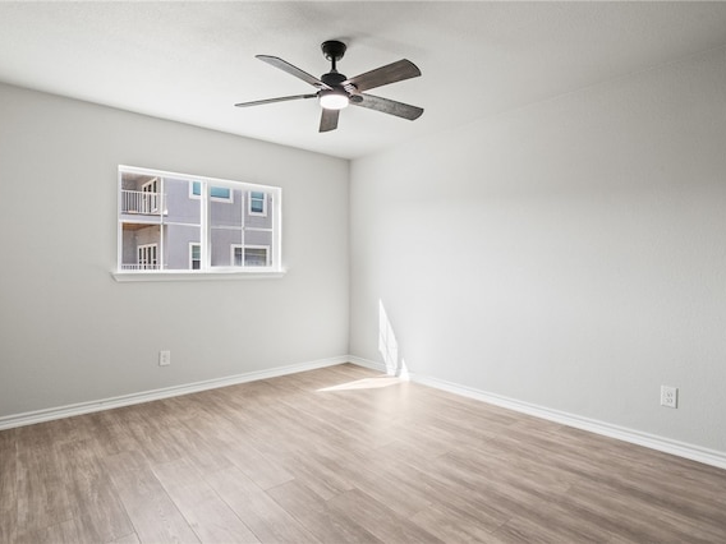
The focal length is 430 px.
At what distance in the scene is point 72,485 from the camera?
7.45 ft

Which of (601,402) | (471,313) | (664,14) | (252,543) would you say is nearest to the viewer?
(252,543)

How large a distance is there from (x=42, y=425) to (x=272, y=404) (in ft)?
5.34

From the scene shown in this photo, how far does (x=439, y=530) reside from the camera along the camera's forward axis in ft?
6.23

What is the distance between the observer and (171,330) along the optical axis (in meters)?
3.79

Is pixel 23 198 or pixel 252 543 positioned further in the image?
pixel 23 198

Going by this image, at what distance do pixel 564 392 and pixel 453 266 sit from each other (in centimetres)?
140

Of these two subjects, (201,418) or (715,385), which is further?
(201,418)

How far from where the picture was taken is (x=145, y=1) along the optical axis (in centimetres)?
209

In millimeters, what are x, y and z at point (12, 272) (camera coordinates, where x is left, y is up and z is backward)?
(2491, -5, -3045)

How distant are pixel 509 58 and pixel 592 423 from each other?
8.29 ft

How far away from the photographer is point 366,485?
7.48 feet

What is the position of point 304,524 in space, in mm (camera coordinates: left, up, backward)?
(264, -1150, -1948)

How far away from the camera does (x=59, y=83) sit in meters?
2.99

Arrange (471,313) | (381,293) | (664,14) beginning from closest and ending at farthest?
(664,14)
(471,313)
(381,293)

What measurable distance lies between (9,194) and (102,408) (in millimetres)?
1728

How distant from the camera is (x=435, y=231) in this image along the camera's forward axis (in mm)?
4119

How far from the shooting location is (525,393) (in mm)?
3412

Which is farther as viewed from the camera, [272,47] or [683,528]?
[272,47]

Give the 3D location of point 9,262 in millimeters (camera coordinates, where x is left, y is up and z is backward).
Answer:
(2501, 68, -3035)

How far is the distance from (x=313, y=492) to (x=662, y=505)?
173cm

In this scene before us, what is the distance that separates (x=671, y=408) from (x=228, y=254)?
3775mm

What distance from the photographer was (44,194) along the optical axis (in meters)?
3.16
